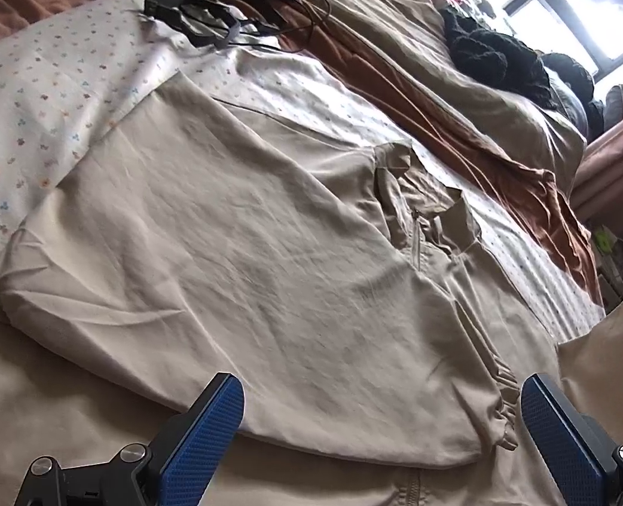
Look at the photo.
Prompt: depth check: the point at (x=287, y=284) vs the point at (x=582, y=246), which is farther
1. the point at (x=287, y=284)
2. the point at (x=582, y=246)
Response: 2.

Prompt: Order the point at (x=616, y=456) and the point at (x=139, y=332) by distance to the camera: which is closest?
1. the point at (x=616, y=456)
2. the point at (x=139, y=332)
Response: 1.

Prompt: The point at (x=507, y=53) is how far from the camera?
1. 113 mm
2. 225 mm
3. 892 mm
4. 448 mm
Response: 3.

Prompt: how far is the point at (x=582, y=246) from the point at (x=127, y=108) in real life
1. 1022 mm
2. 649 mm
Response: 1.

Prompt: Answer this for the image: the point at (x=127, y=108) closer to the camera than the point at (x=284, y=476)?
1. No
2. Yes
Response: 1.

